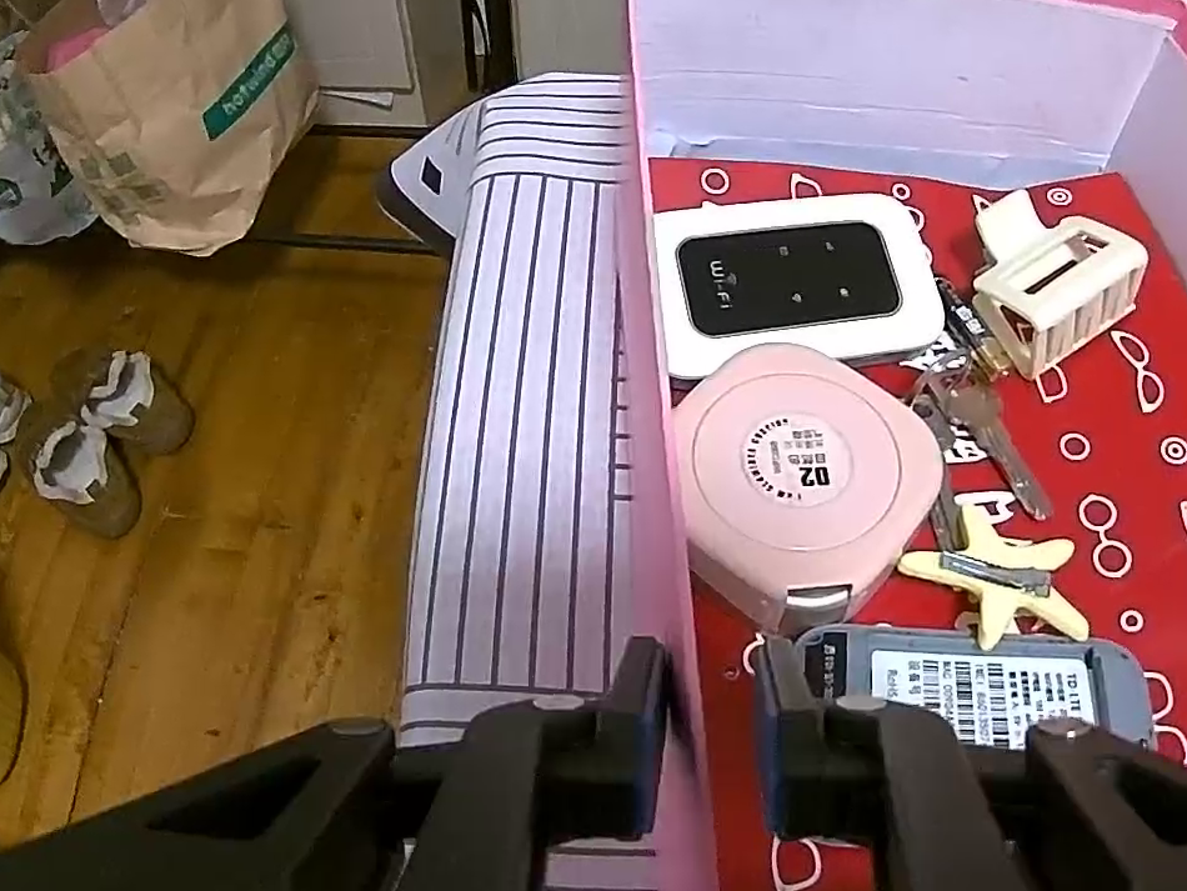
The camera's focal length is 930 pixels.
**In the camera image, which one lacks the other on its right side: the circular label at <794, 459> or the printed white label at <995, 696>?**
the printed white label

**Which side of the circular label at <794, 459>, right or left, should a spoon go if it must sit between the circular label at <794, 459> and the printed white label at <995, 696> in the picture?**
right

